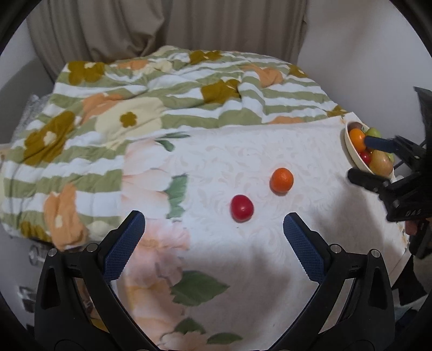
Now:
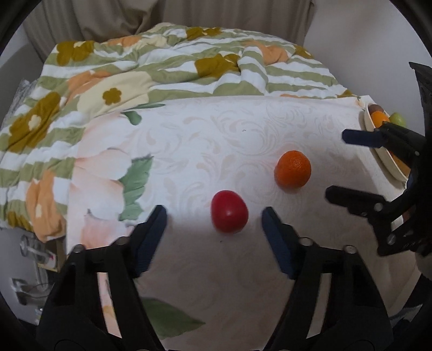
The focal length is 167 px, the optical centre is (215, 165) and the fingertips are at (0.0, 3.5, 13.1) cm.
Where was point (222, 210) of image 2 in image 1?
[237, 207]
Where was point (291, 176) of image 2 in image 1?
[280, 185]
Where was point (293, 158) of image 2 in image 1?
[281, 173]
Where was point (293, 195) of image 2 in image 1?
[283, 197]
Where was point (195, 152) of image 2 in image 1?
[217, 171]
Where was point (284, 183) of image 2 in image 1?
[276, 189]
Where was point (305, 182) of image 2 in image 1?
[289, 189]
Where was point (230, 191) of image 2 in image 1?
[242, 195]
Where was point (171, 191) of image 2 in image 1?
[203, 197]
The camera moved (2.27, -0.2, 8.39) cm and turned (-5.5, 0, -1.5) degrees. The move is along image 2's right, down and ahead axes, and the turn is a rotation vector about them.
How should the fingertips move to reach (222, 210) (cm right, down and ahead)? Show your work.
In image 1: (237, 207)
Lens distortion: too large to triangulate
Depth ~ 12.1 cm
Right of the camera = (x - centre x) * depth / focal length = (222 - 215) * 12.1 / 167 = 0.5 cm
Down from the camera = (y - centre y) * depth / focal length = (210 - 165) * 12.1 / 167 = 3.3 cm
Offset = (right, down, depth) - fingertips = (0.5, 3.3, 12.1) - (0.0, 3.5, 13.1) = (0.5, -0.2, -1.0) cm
Would the fingertips close on that exact spot? yes
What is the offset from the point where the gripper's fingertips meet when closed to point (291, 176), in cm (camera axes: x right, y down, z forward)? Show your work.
In image 1: (280, 185)
Lens distortion: small
With the camera's turn undone = (280, 185) rotated by (5.5, 0, 1.5) degrees = (279, 171)
Parallax in x = 279 - 291 = -12 px
Pixels from centre = 279 - 215 = 64 px
Depth = (focal length * move right - pixels from centre * move ahead) / parallax = (167 * 2.27 - 64 * 8.39) / (-12) = (379.09 - 536.96) / (-12) = -157.87 / (-12) = 13.2 cm
Right of the camera ~ 6.5 cm
Down from the camera ~ 1.0 cm
Offset = (right, down, depth) - fingertips = (6.5, 1.0, 13.2) - (0.0, 3.5, 13.1) = (6.5, -2.5, 0.1) cm
Would the fingertips close on that exact spot? no
